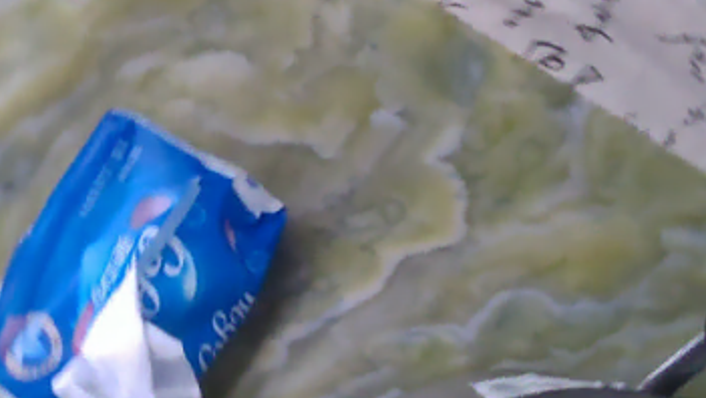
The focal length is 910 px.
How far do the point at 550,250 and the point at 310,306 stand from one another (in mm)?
126

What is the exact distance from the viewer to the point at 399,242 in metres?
0.466

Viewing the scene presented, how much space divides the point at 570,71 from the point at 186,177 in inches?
8.11

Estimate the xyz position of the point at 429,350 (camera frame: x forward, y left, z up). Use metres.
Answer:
(0.468, -0.039, -0.078)

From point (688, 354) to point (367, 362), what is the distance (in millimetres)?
157

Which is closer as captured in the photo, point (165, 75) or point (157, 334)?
point (157, 334)

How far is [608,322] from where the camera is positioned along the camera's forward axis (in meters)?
0.484

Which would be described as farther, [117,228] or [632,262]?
[632,262]

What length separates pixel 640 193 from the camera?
1.595 ft

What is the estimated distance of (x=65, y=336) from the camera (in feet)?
1.309

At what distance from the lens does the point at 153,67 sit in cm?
44.4

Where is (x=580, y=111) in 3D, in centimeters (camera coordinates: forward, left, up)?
(48.1, -11.4, 4.4)

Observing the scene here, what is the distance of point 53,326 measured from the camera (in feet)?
1.317

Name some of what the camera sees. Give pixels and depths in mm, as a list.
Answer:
- blue tissue pack (123, 298): 394 mm

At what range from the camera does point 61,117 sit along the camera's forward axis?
17.13 inches

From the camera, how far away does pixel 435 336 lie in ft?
1.538

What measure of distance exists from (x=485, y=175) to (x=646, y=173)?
8.3cm

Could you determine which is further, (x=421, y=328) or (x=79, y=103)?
(x=421, y=328)
